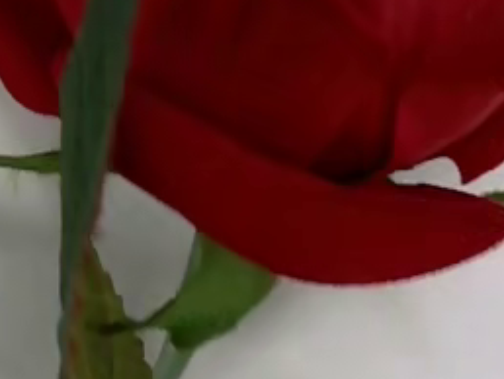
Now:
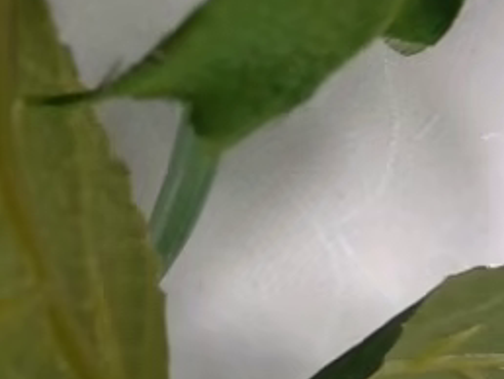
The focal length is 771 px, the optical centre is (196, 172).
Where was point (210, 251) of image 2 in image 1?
[205, 369]
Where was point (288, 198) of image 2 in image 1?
[262, 330]
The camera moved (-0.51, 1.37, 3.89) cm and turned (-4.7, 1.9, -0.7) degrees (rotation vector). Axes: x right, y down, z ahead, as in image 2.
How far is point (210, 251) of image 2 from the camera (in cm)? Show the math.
In image 1: (205, 369)
Lens distortion: small
Without the rotation = (205, 369) rotated by (4.7, -1.9, 0.7) degrees = (177, 303)
Disparity in y = 303 - 251 = 52 px
Pixels from centre = 303 - 172 = 131 px
Depth = (focal length * move down - pixels from centre * move ahead) / disparity = (771 * 1.37 - 131 * 3.89) / 52 = (1056.27 - 509.59) / 52 = 546.68 / 52 = 10.5 cm
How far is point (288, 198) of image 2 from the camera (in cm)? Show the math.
In image 1: (262, 330)
Lens distortion: small
Without the rotation = (262, 330) rotated by (4.7, -1.9, 0.7) degrees = (234, 265)
Disparity in y = 265 - 198 = 67 px
Pixels from centre = 265 - 172 = 93 px
Depth = (focal length * move down - pixels from centre * move ahead) / disparity = (771 * 1.37 - 93 * 3.89) / 67 = (1056.27 - 361.77) / 67 = 694.5 / 67 = 10.4 cm
